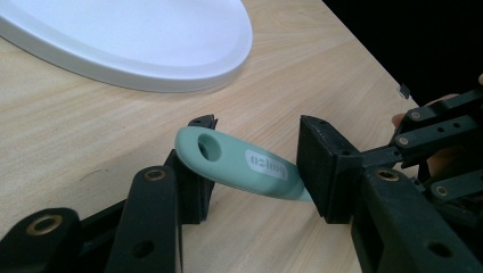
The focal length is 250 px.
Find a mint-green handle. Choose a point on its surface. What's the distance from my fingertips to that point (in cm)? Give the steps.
Where the fingertips would meet: pixel (263, 141), depth ≈ 11.2 cm
Mint-green handle: pixel (227, 160), depth ≈ 8.3 cm
Forward = object depth − fingertip depth = 8.3 − 11.2 = -2.9 cm
Right of the fingertips ≈ -1.5 cm
Down from the fingertips ≈ 0.6 cm
Distance = √(forward² + right² + down²) = √((-2.9)² + (-1.5)² + 0.6²) = 3.3 cm
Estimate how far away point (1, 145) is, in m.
0.10
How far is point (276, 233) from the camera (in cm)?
14.5
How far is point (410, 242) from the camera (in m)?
0.05
